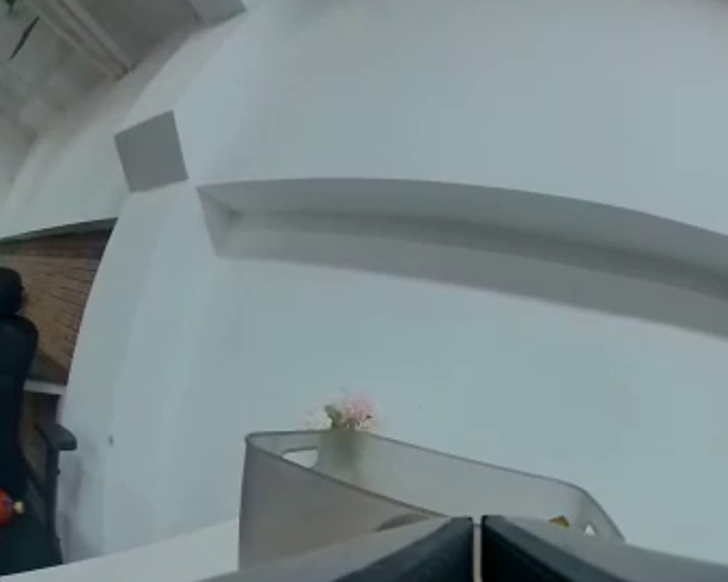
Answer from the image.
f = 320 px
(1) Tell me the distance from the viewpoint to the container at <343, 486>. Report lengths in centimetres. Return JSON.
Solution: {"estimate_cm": 23.5}
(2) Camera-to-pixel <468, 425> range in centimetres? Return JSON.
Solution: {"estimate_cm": 58.8}
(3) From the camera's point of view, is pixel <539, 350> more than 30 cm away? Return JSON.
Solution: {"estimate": true}
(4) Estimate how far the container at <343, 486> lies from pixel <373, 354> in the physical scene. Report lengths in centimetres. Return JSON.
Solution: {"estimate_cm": 49.8}
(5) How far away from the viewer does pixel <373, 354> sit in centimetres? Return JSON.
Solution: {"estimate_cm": 73.0}
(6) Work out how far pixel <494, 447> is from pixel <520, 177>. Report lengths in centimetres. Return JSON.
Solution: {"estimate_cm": 53.5}
